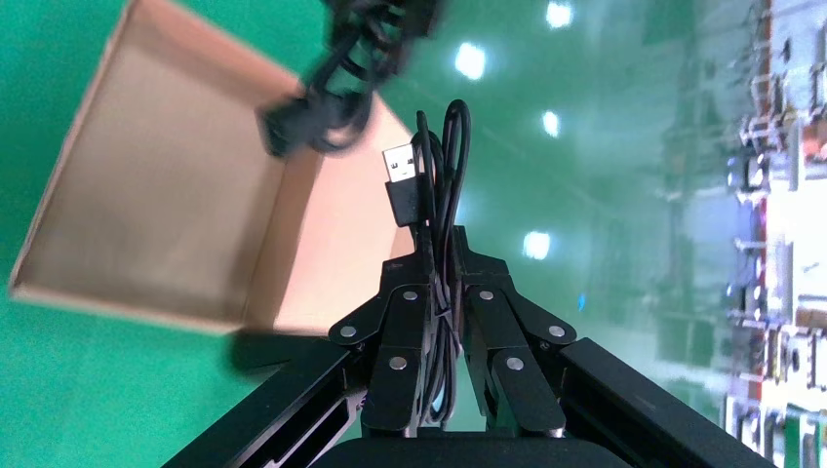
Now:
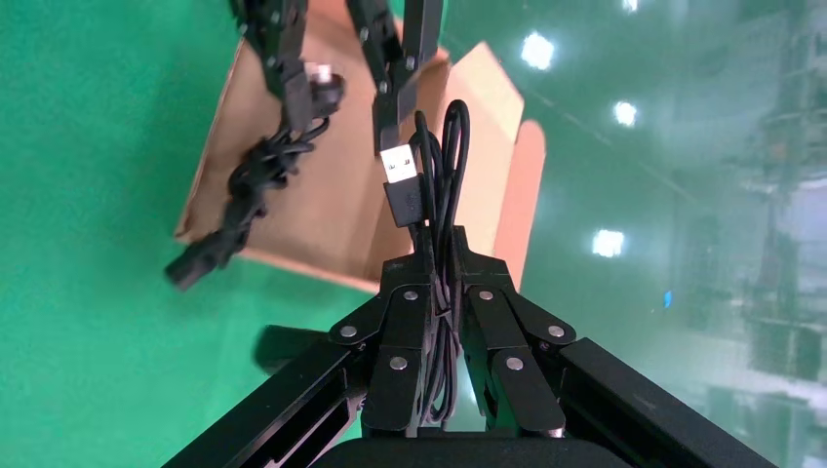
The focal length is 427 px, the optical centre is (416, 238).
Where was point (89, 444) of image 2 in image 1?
out of view
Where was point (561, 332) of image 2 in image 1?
on the gripper
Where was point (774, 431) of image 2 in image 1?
hidden
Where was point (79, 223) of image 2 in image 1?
out of view
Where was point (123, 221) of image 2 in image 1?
out of view
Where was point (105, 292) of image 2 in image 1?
out of view
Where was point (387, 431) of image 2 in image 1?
on the gripper
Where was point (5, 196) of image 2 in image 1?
out of view
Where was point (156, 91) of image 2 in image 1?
out of view
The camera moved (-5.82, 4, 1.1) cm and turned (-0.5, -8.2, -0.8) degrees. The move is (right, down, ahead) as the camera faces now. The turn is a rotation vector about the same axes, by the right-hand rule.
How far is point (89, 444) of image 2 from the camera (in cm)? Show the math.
In image 1: out of view, so can't triangulate
Estimated depth ≈ 29.0 cm
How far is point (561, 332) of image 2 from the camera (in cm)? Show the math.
In image 1: it moves with the camera, so can't triangulate
Estimated depth ≈ 10.1 cm
